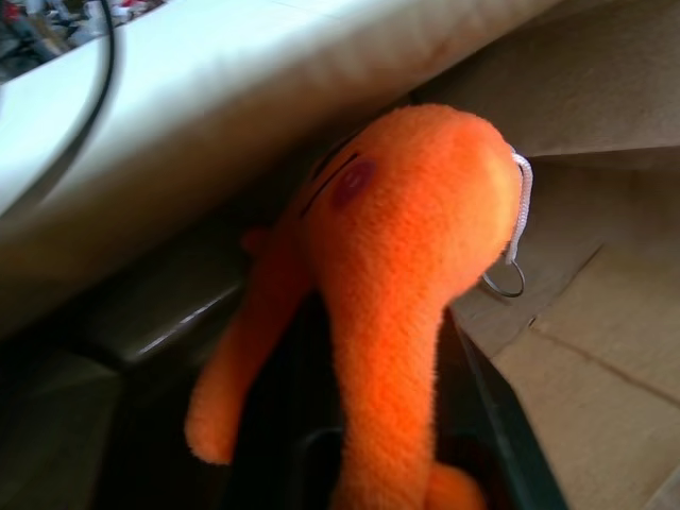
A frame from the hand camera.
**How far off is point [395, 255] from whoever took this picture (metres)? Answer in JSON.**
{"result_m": 0.064}

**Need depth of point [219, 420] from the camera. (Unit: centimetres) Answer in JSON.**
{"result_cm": 10.6}

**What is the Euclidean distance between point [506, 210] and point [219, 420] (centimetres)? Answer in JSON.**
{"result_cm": 8.4}

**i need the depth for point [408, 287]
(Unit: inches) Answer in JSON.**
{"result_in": 2.5}

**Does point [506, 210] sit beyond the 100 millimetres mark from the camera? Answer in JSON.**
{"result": false}

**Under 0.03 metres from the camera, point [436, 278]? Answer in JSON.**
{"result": false}

